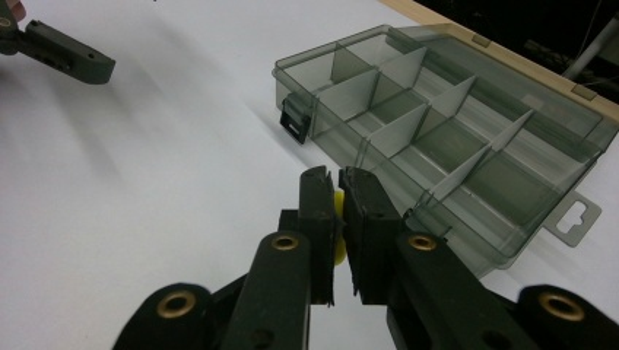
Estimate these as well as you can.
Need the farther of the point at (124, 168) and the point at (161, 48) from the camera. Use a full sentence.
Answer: Measured from the camera, the farther of the point at (124, 168) and the point at (161, 48) is the point at (161, 48).
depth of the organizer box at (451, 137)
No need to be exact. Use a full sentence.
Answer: The organizer box at (451, 137) appears at a camera distance of 22 centimeters.
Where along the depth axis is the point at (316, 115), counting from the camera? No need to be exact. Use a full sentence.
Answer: The range from the camera to the point at (316, 115) is 22 centimeters.
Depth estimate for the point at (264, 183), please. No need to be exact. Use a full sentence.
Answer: The range from the camera to the point at (264, 183) is 22 centimeters.
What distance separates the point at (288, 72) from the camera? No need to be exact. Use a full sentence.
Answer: From where the picture was taken, the point at (288, 72) is about 25 centimeters away.
